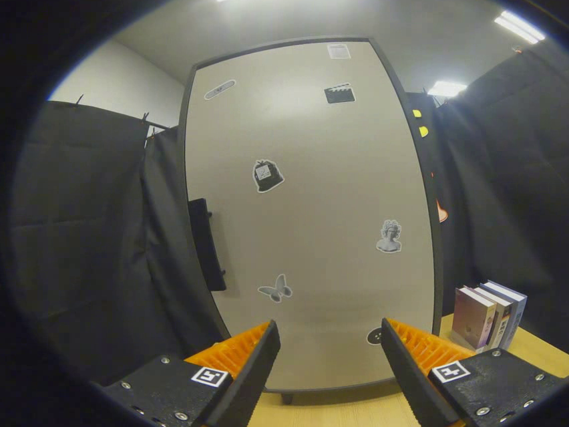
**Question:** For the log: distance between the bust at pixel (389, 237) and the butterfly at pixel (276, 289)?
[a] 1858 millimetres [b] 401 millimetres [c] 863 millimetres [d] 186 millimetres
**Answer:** d

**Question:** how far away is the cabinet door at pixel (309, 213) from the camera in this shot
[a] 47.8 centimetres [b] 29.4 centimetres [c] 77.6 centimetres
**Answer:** b

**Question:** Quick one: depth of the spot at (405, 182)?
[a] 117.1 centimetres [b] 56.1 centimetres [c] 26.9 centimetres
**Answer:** c

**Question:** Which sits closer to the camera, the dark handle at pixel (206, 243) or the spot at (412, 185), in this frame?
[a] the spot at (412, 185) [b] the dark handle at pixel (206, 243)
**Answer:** a

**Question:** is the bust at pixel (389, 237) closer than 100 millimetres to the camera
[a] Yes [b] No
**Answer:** b

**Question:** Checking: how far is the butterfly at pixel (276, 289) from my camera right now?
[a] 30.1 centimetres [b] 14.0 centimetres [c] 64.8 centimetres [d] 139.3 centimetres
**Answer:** a

